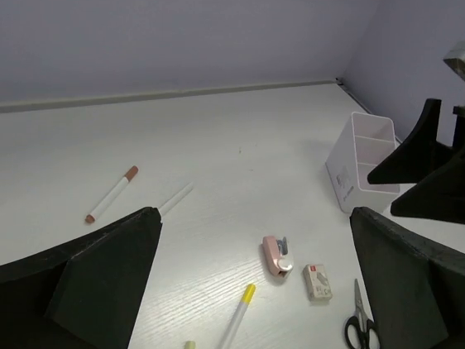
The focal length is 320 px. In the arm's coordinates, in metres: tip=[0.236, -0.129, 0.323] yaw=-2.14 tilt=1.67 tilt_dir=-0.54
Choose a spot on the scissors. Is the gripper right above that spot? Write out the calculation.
Scissors: pixel (362, 325)
Where the gripper would land: below the image
Offset right in the image ≈ 0.249 m
Offset up in the image ≈ 0.088 m
Image right, in the arm's axes = (cos(yaw), sin(yaw)) = (cos(-2.14), sin(-2.14)) = (-0.539, -0.842)
Image up, in the arm's axes = (-sin(yaw), cos(yaw)) = (0.842, -0.539)
Move = offset right * image right + offset up * image up = 0.249 * (-0.539, -0.842) + 0.088 * (0.842, -0.539) = (-0.060, -0.257) m
Goal = tip + move = (0.236, -0.129) + (-0.060, -0.257) = (0.176, -0.386) m
Distance to move = sqrt((-0.060)^2 + (-0.257)^2) = 0.264 m
Lined up (within 0.02 m)? 0.264 >= 0.02, so no
